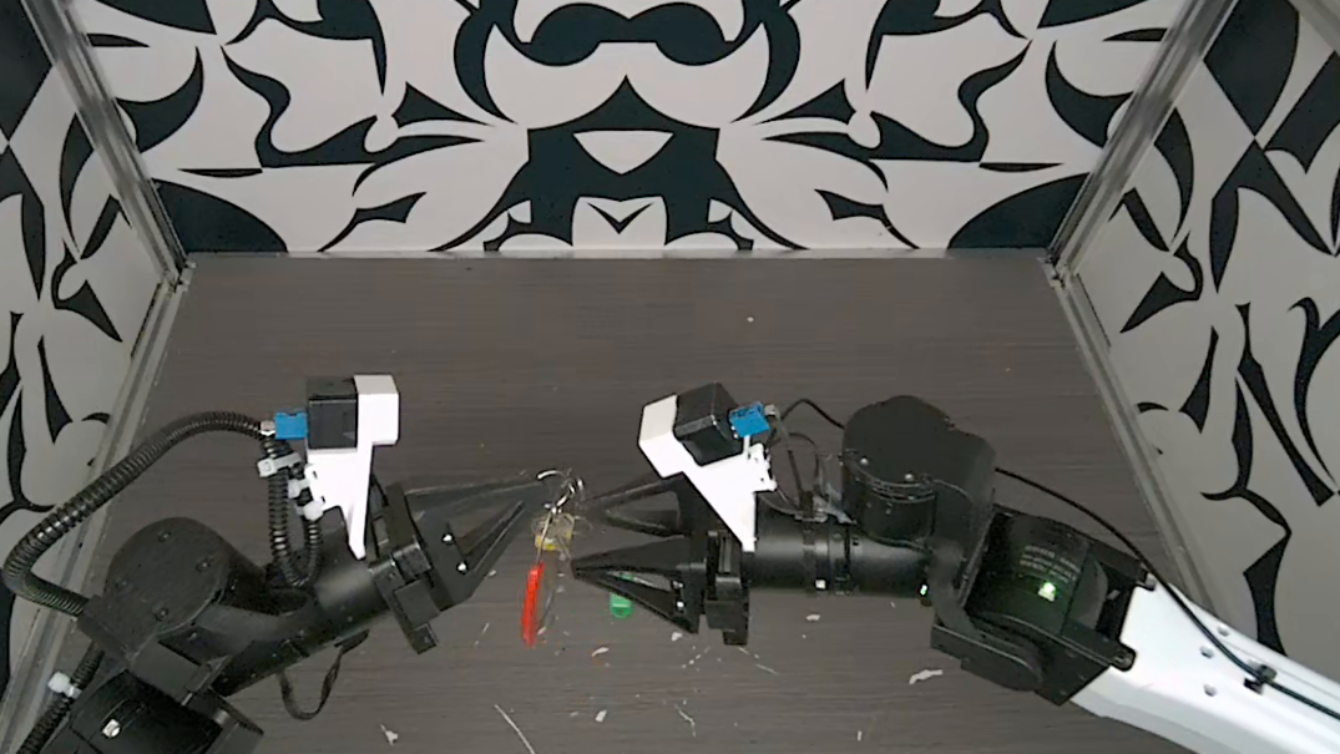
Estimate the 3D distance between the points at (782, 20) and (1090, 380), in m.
0.57
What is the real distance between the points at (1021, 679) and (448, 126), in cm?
87.7
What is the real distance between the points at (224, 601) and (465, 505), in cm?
13.4
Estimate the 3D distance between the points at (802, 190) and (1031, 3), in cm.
32.5
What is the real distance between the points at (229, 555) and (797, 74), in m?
0.87
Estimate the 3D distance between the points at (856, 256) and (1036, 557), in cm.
80.7
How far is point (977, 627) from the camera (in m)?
0.47
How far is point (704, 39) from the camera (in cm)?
104.8
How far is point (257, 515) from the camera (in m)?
0.48
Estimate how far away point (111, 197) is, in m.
1.15
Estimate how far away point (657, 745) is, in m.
0.85
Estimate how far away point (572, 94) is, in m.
1.10
